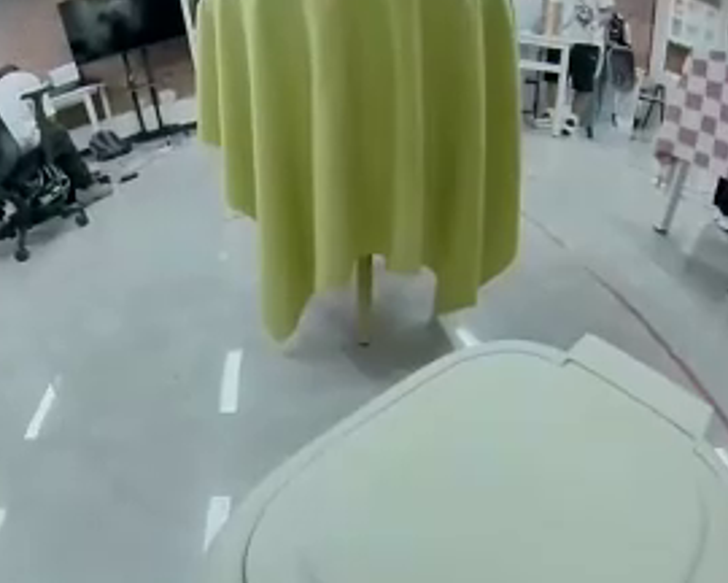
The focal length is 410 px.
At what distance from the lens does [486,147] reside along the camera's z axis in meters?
0.76

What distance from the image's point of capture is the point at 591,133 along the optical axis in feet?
12.37

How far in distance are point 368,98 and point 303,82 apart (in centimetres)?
11.0

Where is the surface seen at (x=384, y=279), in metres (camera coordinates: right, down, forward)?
(0.057, -0.035, 1.193)

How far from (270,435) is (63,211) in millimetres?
2211

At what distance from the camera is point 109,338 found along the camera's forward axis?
0.99 meters

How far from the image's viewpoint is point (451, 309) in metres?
0.91

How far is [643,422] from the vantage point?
21.4cm

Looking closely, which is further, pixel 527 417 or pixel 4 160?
pixel 4 160

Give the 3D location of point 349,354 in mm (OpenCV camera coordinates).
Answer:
(-31, 137, 901)

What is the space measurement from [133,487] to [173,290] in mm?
734

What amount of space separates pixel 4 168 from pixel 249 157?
1.75m

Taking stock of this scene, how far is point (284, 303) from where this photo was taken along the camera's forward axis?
83.8 centimetres

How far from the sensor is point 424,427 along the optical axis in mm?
202

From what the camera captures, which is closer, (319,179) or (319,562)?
(319,562)

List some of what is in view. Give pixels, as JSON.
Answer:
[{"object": "lid", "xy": [516, 524]}]

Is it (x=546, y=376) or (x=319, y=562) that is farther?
(x=546, y=376)

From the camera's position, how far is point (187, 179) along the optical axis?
2.48 meters
